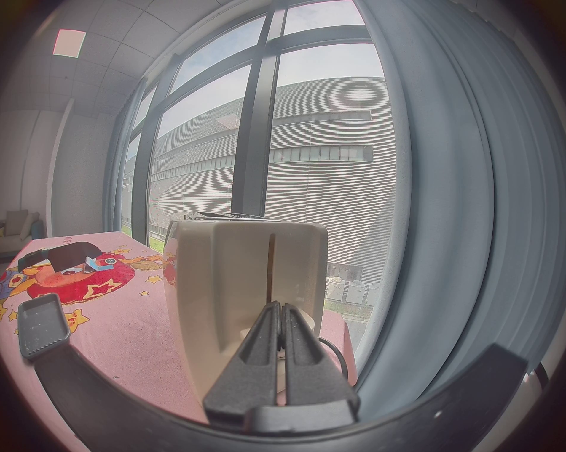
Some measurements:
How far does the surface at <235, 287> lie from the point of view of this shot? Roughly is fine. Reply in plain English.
From the viewpoint of this photo, the surface at <235, 287> is 3 inches away.
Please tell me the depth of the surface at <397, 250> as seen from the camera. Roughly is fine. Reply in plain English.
The distance from the camera to the surface at <397, 250> is 12 inches.
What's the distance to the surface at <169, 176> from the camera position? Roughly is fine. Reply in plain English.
Looking through the camera, the surface at <169, 176> is about 41 inches away.
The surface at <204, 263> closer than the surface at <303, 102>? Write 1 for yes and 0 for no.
1
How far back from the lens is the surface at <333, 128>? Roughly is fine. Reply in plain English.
In camera coordinates, the surface at <333, 128> has a depth of 21 inches.
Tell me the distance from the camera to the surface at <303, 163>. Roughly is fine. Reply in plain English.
In camera coordinates, the surface at <303, 163> has a depth of 23 inches.
